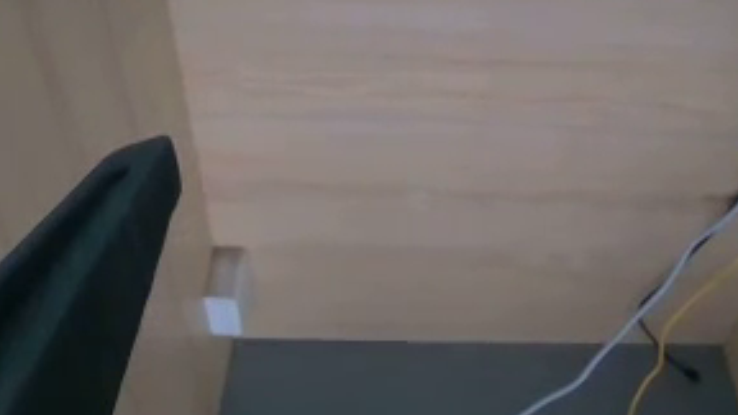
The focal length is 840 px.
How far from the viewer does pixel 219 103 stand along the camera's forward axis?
2.921 ft

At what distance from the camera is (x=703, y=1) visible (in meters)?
0.781

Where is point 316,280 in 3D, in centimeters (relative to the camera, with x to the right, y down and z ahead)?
(-6.6, 9.5, 110.8)

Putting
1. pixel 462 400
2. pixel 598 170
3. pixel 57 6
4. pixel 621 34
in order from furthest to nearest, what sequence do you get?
pixel 462 400 → pixel 598 170 → pixel 621 34 → pixel 57 6

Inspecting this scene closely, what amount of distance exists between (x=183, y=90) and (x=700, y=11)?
51.8 centimetres

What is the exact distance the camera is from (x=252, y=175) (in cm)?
96.8

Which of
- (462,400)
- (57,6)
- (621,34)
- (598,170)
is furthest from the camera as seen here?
(462,400)

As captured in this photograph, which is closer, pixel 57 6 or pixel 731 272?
pixel 57 6

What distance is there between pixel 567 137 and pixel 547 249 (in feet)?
0.637

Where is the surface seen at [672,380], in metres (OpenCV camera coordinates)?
(0.427, 0.243, 1.152)

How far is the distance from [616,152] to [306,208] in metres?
0.365

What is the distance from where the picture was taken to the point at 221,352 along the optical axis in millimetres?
1130

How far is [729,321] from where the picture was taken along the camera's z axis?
1.146 m

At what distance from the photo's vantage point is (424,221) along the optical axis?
1.019 meters

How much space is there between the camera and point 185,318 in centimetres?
95.9

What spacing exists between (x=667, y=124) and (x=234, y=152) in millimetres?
476

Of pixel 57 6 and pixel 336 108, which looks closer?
pixel 57 6

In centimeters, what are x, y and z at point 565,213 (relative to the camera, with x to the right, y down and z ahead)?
(23.9, 0.8, 100.7)

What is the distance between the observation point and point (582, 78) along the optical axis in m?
0.853

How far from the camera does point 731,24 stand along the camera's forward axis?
79.9 centimetres

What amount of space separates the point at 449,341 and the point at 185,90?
0.531 m

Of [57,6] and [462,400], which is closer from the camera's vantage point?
[57,6]

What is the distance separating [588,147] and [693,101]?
12.3cm
